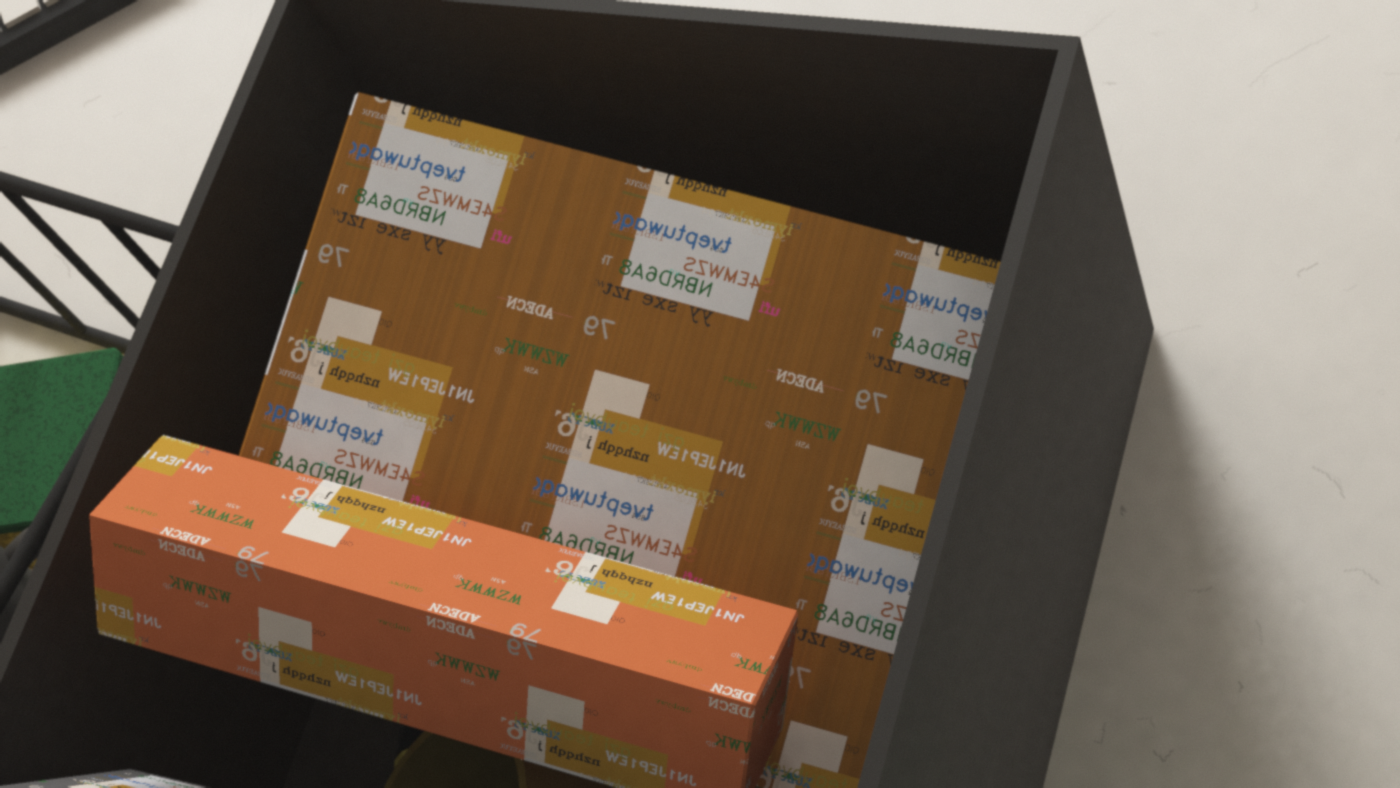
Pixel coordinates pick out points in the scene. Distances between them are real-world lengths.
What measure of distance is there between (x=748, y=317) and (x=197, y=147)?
374mm

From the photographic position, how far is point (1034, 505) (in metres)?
0.71

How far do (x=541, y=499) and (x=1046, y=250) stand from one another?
15.7 cm

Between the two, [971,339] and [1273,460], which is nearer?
[971,339]

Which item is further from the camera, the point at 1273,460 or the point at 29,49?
the point at 29,49

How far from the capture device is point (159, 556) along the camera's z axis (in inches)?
25.89

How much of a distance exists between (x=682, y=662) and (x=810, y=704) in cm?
6.1

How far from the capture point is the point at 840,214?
2.668ft

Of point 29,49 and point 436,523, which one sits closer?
point 436,523

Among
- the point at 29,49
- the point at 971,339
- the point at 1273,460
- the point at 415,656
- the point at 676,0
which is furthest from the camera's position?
the point at 29,49

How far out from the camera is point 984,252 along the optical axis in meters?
0.81

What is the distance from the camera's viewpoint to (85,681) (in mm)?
728

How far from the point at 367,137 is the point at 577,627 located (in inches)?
6.60

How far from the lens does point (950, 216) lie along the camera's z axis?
793mm

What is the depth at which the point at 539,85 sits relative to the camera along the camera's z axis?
793 mm

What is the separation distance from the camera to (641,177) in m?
0.71

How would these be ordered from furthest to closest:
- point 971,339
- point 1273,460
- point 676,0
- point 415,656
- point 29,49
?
point 29,49 > point 676,0 > point 1273,460 > point 971,339 > point 415,656

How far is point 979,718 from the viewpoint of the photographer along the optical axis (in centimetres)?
68.5

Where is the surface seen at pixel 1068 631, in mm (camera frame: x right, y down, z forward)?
(116, 75, 773)

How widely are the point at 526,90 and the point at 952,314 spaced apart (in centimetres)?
18.2

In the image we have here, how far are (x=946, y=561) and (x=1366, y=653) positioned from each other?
194 millimetres

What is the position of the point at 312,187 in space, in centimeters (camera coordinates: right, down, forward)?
(-12.7, -6.8, 80.8)

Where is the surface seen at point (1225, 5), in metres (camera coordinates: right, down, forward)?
(0.189, -0.140, 0.885)
